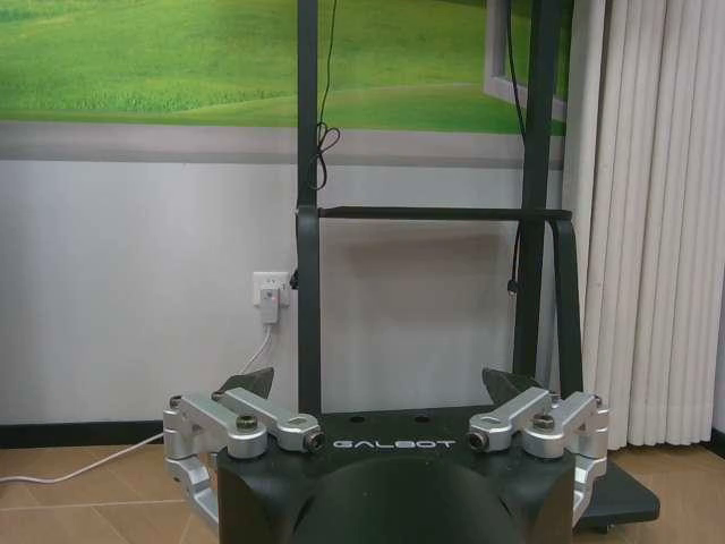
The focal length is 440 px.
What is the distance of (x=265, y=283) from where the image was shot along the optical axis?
3.525 feet

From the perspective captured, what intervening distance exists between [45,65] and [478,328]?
3.882 feet

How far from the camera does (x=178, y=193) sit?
1.034 meters

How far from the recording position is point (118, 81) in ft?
3.240

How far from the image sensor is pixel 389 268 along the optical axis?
1.110 metres

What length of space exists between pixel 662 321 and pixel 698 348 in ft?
0.391

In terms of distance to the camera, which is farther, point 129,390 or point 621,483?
point 129,390

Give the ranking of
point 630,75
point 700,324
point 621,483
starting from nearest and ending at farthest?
1. point 621,483
2. point 630,75
3. point 700,324

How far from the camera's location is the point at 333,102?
41.04 inches

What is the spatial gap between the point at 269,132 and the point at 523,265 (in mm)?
671

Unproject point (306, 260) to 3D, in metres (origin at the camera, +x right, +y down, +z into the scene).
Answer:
(-0.092, -0.029, 0.816)

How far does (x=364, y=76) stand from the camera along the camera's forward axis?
1.040 m

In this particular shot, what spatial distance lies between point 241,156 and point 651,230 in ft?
3.159

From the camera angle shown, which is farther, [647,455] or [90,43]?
[647,455]

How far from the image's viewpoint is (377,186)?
1.081 metres

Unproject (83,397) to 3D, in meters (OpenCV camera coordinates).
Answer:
(-0.669, 0.297, 1.078)

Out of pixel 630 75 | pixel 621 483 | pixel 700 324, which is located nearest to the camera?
pixel 621 483

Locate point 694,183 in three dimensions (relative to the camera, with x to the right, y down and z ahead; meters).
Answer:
(0.770, -0.212, 0.998)

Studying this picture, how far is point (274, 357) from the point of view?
43.59 inches

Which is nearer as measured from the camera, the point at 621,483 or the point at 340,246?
the point at 621,483

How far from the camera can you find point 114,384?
1.081m

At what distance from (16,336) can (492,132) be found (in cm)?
124.5

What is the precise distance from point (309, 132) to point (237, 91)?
0.244 meters
